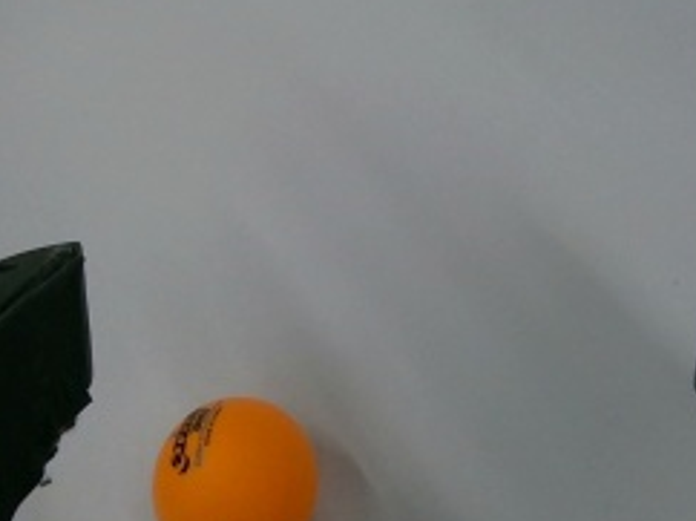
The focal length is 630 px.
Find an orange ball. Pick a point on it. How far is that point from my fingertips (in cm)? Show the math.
Where the fingertips would meet: at (379, 252), depth: about 11.2 cm
Orange ball: at (234, 476), depth: about 14.1 cm
Ahead = object depth - fingertip depth = 14.1 - 11.2 = 2.9 cm
Right of the fingertips: about -3.0 cm
Down from the fingertips: about 5.2 cm
Straight-line distance = sqrt(ahead^2 + right^2 + down^2) = sqrt(2.9^2 + (-3.0)^2 + 5.2^2) = 6.7 cm
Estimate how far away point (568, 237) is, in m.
0.212
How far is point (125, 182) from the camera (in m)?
0.232
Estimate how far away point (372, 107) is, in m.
0.247
